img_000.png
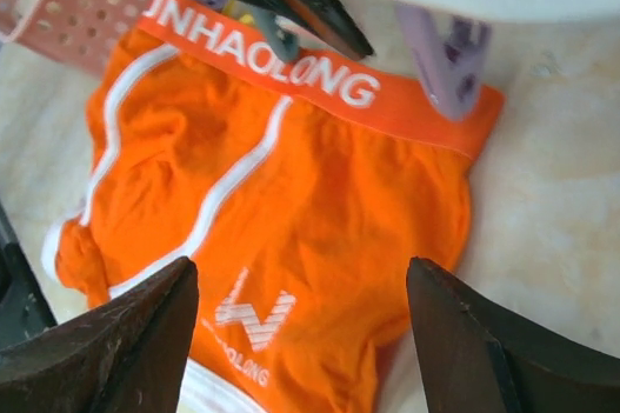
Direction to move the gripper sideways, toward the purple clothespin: right.
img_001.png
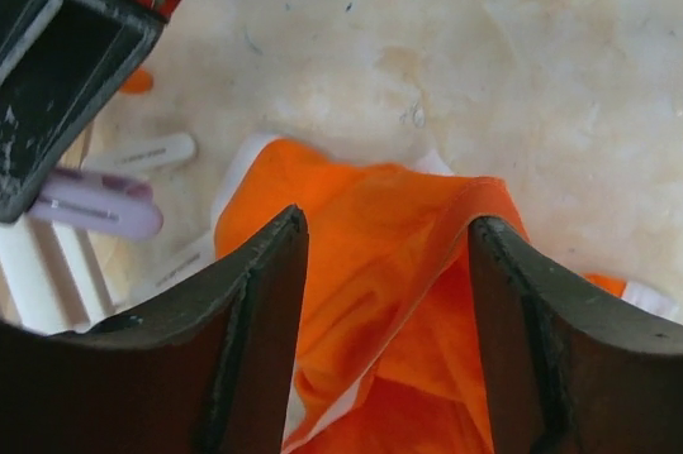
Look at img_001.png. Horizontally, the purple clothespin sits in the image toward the left.
